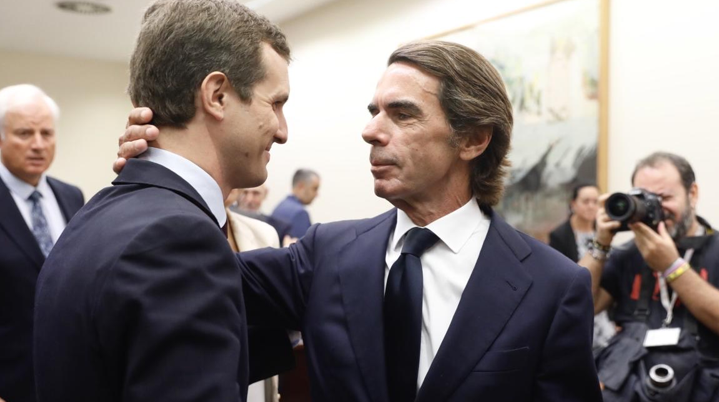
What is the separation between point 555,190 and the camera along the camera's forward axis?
5.10 meters

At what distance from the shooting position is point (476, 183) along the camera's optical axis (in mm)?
1698

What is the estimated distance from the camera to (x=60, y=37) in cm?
894

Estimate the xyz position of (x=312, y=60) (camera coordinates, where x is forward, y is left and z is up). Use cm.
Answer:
(790, 55, 165)

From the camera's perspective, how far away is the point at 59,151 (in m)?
9.96

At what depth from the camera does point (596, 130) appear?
478 centimetres

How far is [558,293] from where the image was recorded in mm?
1422

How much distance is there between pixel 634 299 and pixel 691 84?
7.50 ft

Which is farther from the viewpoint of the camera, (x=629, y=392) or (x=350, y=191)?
(x=350, y=191)

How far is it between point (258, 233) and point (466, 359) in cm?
128

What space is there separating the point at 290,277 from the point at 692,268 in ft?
5.58

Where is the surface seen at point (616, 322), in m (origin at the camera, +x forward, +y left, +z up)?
(2.61, -1.00, -0.47)

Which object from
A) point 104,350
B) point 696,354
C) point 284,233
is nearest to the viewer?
point 104,350

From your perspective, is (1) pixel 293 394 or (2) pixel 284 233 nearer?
(1) pixel 293 394

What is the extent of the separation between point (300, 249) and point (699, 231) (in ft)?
5.83

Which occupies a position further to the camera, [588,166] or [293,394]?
[588,166]

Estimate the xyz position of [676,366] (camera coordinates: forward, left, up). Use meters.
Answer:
(2.31, -1.08, -0.57)

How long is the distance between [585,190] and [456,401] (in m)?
3.66

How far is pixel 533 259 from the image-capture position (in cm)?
150

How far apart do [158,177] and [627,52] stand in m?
4.33

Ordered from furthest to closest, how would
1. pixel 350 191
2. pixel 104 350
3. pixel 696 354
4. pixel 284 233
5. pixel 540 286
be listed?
pixel 350 191
pixel 284 233
pixel 696 354
pixel 540 286
pixel 104 350

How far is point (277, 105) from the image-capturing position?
1.22 meters

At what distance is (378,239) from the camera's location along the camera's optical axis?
1.59 meters
